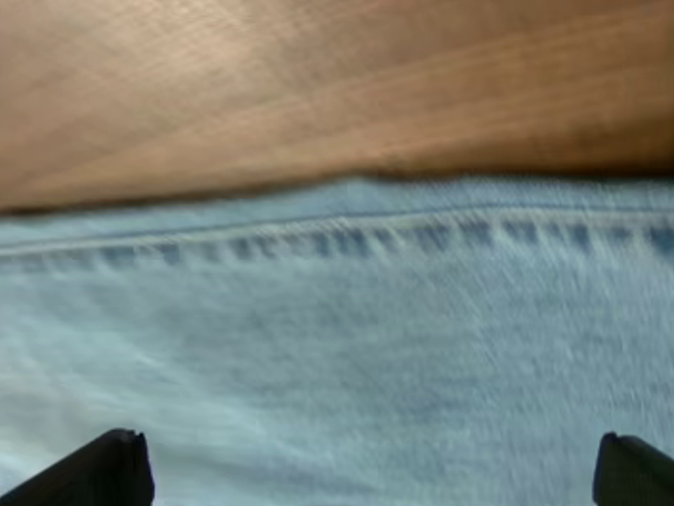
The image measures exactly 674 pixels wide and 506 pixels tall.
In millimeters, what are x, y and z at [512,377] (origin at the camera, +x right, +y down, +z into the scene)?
(51, 36, 176)

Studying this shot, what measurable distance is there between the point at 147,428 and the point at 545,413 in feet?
0.540

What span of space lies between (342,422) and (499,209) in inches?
3.96

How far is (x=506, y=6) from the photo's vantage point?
0.130m

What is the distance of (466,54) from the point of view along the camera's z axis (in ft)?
0.454

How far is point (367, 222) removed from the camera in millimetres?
169

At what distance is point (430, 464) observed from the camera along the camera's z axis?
206mm

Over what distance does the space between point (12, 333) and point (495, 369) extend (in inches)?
7.93

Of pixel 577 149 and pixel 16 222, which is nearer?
pixel 577 149

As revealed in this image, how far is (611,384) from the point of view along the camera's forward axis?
16.3cm

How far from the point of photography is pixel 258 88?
0.164 m

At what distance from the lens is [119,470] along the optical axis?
0.089 m

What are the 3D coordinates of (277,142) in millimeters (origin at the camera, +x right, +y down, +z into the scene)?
(-16, -30, 170)

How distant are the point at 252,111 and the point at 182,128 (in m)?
0.025

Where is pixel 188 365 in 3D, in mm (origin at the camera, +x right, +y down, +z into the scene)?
(-54, 41, 232)

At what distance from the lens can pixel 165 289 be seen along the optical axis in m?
0.216

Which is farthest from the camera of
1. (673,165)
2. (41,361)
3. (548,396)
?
(41,361)

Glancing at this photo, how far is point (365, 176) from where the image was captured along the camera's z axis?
0.164 m

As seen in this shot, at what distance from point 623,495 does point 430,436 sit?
119mm

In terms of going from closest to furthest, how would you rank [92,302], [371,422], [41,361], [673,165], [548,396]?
1. [673,165]
2. [548,396]
3. [371,422]
4. [92,302]
5. [41,361]

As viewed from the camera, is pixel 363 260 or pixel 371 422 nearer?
pixel 363 260

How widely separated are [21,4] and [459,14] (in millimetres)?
127
